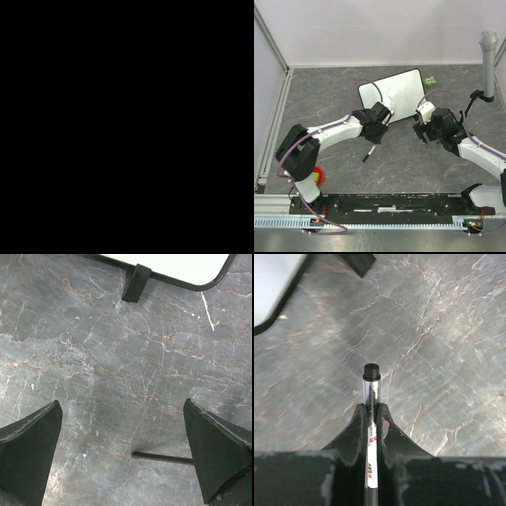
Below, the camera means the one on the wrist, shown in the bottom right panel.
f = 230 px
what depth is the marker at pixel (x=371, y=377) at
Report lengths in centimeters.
12.9 cm.
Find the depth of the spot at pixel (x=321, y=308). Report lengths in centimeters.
14.8 cm.
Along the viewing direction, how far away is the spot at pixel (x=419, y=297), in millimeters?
148 mm.
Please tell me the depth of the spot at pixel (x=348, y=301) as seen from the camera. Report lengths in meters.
0.147 m.
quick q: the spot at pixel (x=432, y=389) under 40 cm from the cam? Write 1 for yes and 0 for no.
1
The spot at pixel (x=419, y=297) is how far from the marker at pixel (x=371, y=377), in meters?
0.064 m.
